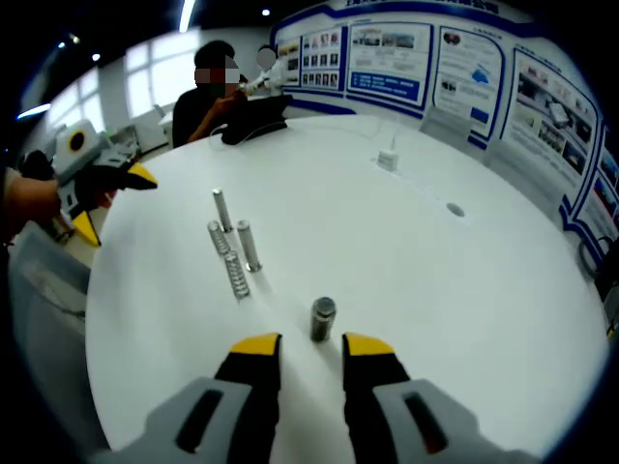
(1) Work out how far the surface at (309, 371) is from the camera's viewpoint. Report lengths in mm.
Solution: roughly 133 mm
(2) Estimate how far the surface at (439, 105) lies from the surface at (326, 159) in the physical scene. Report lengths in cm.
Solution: roughly 191.5 cm
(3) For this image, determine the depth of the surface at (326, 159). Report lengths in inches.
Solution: roughly 16.2 in
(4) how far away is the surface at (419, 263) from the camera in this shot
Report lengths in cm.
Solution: roughly 21.3 cm
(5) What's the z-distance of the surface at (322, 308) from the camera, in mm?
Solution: roughly 113 mm
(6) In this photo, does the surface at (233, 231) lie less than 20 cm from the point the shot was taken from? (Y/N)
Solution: N
